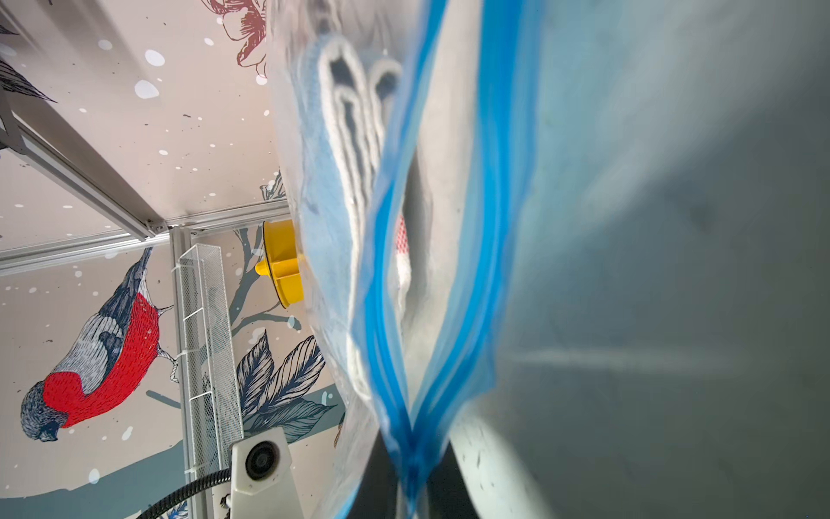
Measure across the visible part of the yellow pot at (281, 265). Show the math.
Physical span ≈ 15.4 cm
Edge pixels: (271, 223), (283, 306)
Apparent span = √((283 - 271)² + (306 - 223)²) = 84 px
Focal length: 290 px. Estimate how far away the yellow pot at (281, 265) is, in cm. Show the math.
Depth = focal length × physical span / apparent span = 290 × 15.4 / 84 = 53.2 cm
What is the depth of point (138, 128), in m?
0.52
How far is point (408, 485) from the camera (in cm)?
7.8
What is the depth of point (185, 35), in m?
0.42
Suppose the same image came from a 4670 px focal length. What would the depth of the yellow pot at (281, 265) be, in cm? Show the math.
Depth = focal length × physical span / apparent span = 4670 × 15.4 / 84 = 856.2 cm
